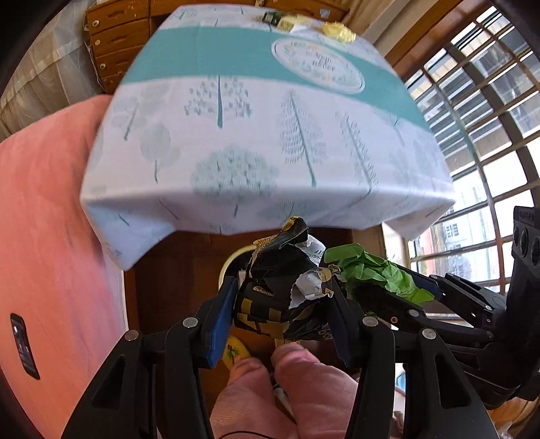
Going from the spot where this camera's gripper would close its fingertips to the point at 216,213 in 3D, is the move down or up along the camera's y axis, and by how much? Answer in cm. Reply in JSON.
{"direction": "up", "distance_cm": 5.4}

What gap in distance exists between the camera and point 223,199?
19.7 centimetres

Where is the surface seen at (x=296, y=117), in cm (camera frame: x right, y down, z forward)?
(2.3, -14.1, 23.1)

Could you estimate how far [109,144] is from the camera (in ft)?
0.53

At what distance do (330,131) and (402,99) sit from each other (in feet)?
0.98

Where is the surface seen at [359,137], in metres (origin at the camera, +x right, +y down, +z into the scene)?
(0.114, -0.131, 0.254)

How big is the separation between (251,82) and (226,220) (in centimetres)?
19.1

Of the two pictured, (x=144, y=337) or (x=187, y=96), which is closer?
(x=144, y=337)

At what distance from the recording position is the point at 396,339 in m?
0.06

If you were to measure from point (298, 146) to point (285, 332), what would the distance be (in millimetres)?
194

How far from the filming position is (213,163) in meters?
0.19

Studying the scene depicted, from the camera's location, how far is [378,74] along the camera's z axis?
347mm

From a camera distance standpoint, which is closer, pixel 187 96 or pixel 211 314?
pixel 211 314

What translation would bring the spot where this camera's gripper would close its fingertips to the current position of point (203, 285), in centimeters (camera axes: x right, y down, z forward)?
(-29.8, 18.2, 63.9)

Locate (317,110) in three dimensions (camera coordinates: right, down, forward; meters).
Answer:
(0.053, -0.164, 0.245)

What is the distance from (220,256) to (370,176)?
0.70m

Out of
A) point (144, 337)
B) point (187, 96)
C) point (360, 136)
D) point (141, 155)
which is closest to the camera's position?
point (144, 337)

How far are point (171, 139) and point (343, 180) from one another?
0.20 metres

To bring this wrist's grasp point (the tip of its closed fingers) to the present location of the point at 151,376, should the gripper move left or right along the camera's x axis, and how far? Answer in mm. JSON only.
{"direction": "left", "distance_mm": 47}

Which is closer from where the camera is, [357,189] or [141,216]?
[141,216]

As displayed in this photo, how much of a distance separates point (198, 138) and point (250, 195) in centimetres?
8.4

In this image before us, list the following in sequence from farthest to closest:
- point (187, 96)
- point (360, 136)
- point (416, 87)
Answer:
point (416, 87), point (360, 136), point (187, 96)

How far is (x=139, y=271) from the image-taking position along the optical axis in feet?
2.28

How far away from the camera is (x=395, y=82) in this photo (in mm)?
368

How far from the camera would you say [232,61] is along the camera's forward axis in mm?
233

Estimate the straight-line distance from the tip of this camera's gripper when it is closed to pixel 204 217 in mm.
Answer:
135

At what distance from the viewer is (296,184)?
0.21 metres
